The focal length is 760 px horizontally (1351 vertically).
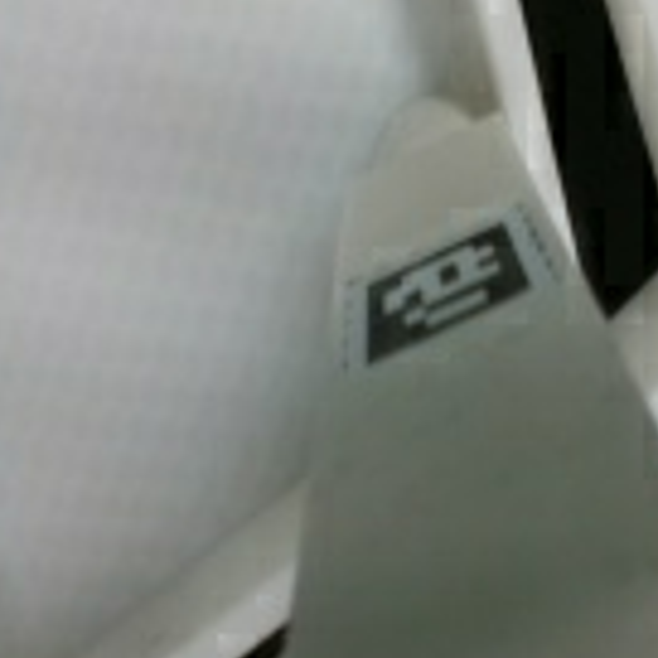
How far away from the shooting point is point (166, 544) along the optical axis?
7.47 inches

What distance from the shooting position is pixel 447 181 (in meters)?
0.123

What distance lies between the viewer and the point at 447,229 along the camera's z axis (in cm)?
11.1

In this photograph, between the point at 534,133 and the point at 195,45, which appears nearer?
the point at 534,133

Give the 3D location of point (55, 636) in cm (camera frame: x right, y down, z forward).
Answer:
(-6.6, 4.2, 19.5)

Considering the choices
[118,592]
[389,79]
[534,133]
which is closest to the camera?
[534,133]

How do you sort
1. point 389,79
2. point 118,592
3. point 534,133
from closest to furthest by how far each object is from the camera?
point 534,133 < point 389,79 < point 118,592

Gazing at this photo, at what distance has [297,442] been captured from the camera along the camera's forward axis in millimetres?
184

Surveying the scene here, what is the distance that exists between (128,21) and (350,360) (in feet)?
0.316

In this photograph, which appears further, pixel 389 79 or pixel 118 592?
pixel 118 592

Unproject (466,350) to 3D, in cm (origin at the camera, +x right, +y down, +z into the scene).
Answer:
(1.5, 0.1, 8.4)

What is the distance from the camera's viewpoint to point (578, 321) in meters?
0.080

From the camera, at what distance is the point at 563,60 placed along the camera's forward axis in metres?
0.164

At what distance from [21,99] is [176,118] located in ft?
0.107

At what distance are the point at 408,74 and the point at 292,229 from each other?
3.3 centimetres

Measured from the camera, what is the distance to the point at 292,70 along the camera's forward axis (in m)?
0.170

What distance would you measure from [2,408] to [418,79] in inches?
4.13

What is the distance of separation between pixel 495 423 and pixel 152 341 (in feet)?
0.403

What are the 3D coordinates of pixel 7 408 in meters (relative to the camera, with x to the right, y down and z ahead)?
(-0.074, 0.010, 0.187)

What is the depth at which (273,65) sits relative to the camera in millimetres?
170

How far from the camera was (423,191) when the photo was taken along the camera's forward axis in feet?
0.409
